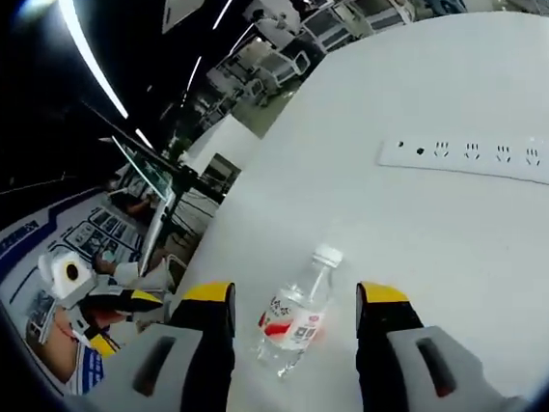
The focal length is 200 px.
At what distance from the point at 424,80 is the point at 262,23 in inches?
127.81

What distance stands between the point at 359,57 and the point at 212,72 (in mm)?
5096

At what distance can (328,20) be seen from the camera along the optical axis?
172.3 cm

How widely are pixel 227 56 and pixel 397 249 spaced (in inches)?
220.30

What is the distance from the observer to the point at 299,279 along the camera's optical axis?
0.641ft

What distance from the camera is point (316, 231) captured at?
275mm

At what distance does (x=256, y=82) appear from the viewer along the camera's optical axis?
3.911m

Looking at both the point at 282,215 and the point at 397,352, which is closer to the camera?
the point at 397,352

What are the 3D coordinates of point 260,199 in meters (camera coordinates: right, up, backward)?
(-0.031, 0.015, -0.444)

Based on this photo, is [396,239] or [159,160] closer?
[396,239]

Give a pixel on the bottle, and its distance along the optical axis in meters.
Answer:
(296,311), 0.173 meters

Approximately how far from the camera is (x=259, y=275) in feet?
1.046

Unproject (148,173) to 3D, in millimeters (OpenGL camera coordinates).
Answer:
(-362, 86, -495)

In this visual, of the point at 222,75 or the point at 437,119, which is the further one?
the point at 222,75

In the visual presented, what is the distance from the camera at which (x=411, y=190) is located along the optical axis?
0.191 meters

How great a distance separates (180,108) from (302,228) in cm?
533.0

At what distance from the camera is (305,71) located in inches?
96.74

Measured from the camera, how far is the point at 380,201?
21.8 cm
